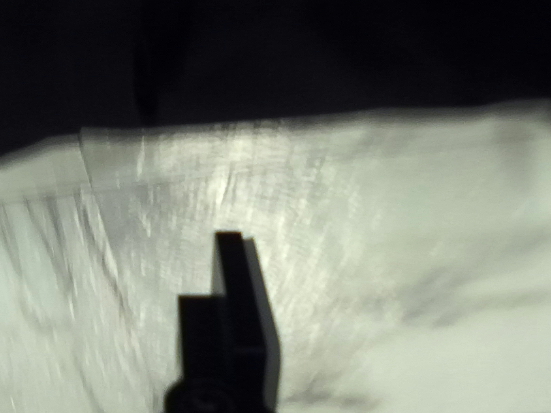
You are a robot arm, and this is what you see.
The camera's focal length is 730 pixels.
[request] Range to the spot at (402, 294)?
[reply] ~242 mm.
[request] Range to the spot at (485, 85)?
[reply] ~196 mm.
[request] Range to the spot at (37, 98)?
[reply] ~208 mm.
